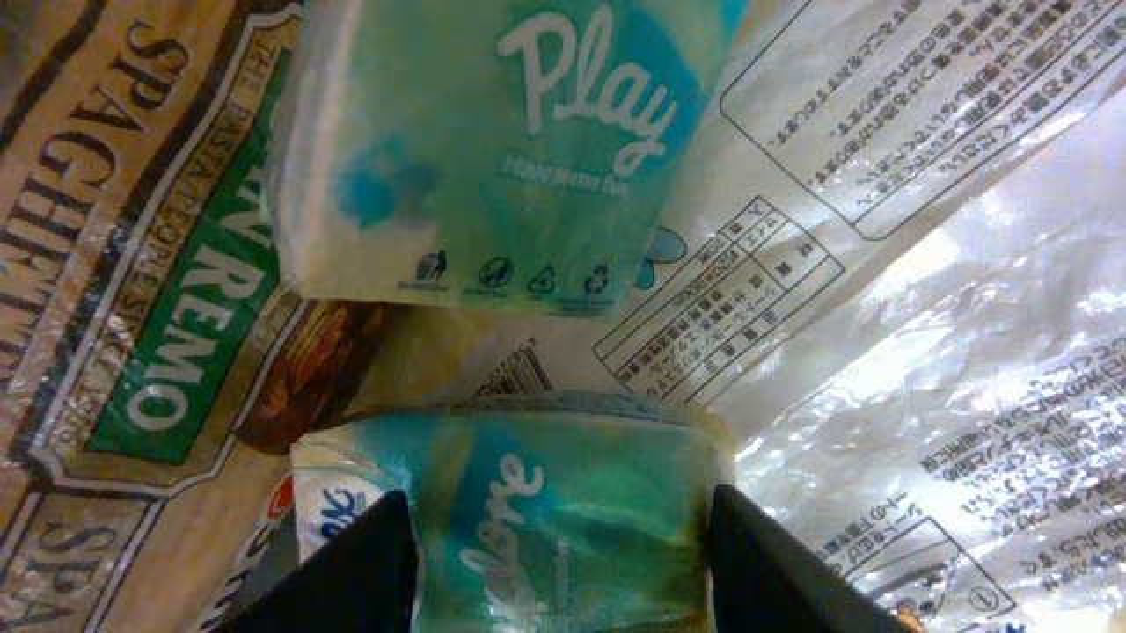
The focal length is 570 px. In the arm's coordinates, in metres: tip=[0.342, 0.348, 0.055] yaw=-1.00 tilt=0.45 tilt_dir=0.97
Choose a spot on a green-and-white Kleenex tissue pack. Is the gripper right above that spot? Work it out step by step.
Green-and-white Kleenex tissue pack: at (560, 517)
Where the gripper would land: (560, 519)
Gap right in the image ≈ 0.002 m
Gap up in the image ≈ 0.006 m
Image right, in the arm's axes = (cos(yaw), sin(yaw)) = (cos(-1.00), sin(-1.00)) = (0.540, -0.841)
Image up, in the arm's axes = (-sin(yaw), cos(yaw)) = (0.841, 0.540)
Move = gap right × image right + gap up × image up = 0.002 × (0.540, -0.841) + 0.006 × (0.841, 0.540) = (0.006, 0.002) m
New position = tip + move = (0.342, 0.348) + (0.006, 0.002) = (0.348, 0.350) m
Length of the move = √(0.006² + 0.002²) = 0.006 m
Lined up (within 0.02 m)? 0.006 < 0.02, so yes
